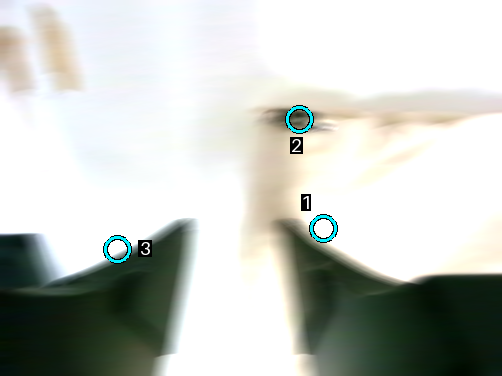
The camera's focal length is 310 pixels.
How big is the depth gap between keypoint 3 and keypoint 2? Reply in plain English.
Around 4.0 cm, I think.
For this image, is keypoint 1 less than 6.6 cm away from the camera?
No
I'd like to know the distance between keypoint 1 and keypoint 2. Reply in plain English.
It's about 6.1 cm.
